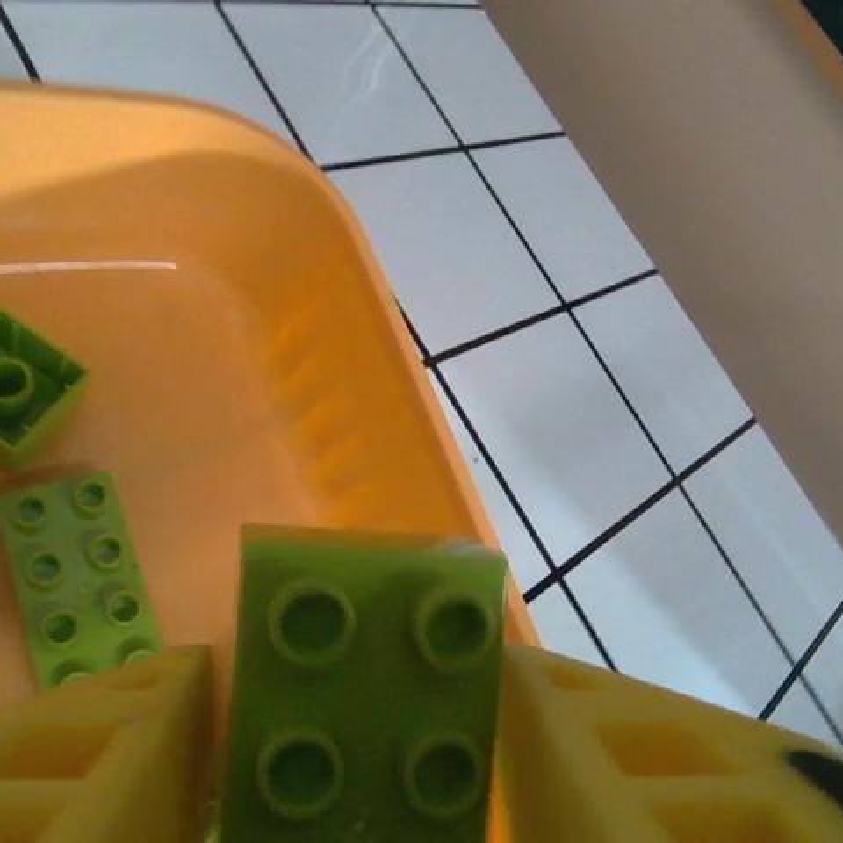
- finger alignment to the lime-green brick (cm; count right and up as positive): (+0.1, +1.5)
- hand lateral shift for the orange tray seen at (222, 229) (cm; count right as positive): -4.2
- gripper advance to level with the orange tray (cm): 16.7
